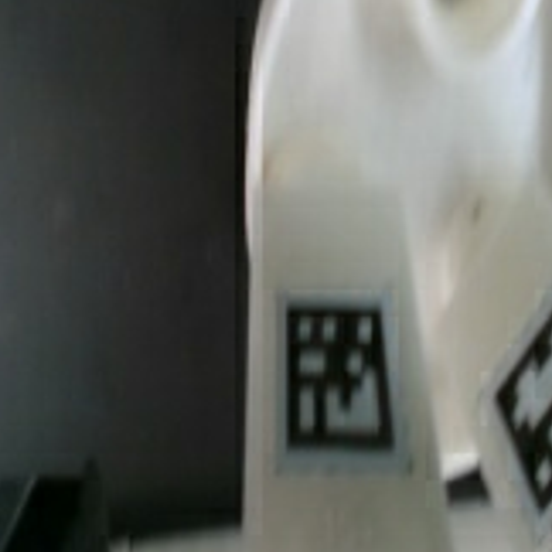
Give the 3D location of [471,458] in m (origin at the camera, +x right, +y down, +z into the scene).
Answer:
(0.059, 0.031, 0.162)

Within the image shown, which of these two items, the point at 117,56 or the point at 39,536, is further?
the point at 117,56

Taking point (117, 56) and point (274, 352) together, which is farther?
point (117, 56)

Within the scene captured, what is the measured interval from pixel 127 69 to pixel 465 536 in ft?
0.470

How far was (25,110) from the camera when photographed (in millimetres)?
163

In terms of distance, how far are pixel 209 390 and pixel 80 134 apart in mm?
64

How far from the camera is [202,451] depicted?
0.196 metres

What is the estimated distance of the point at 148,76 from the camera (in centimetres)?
16.1

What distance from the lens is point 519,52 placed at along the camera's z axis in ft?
0.501

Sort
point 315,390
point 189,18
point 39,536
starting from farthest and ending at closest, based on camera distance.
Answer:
1. point 189,18
2. point 315,390
3. point 39,536

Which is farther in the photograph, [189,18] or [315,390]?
[189,18]

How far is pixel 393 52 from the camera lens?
0.153 metres

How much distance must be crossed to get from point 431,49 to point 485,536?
10.6cm

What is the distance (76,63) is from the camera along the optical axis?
16.0 centimetres

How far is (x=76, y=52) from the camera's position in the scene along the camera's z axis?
0.159m

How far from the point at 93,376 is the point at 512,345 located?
133 millimetres

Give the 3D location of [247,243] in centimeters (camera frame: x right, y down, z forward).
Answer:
(-0.9, -0.6, 17.6)

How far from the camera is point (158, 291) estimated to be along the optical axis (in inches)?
7.07

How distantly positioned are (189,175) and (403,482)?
97 mm

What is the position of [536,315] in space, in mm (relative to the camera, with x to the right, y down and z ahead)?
(63, 5, 128)

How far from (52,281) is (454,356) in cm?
12.5

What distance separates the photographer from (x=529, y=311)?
0.130 metres

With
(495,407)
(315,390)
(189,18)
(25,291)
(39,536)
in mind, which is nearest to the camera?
(39,536)
